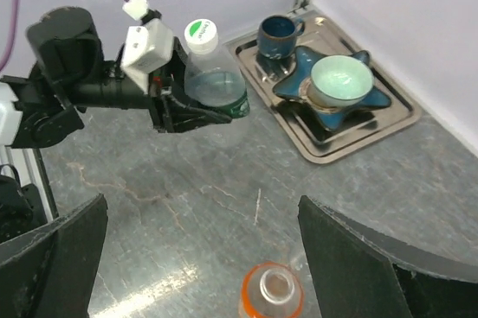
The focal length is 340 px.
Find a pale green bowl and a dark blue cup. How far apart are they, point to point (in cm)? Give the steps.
Pale green bowl: pixel (342, 79), depth ~ 63.9 cm
Dark blue cup: pixel (279, 31), depth ~ 72.7 cm
Offset across the image ~ 16.1 cm
Depth offset = 72.7 - 63.9 = 8.8 cm
Straight-line distance = sqrt(offset across the image**2 + depth offset**2) = sqrt(16.1**2 + 8.8**2) = 18.3 cm
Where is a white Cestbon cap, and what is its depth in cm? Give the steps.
Pixel: (202, 35)
Opposite edges: (201, 19), (201, 54)
Span in pixels = 54 - 19 = 35 px
Physical span ~ 3.4 cm
Depth = focal length * physical span / span in pixels = 340 * 3.4 / 35 = 33.0 cm
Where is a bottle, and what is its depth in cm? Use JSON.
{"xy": [213, 79], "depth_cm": 36.7}
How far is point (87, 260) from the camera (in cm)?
12.5
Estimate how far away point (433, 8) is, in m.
0.583
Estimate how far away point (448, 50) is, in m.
0.588
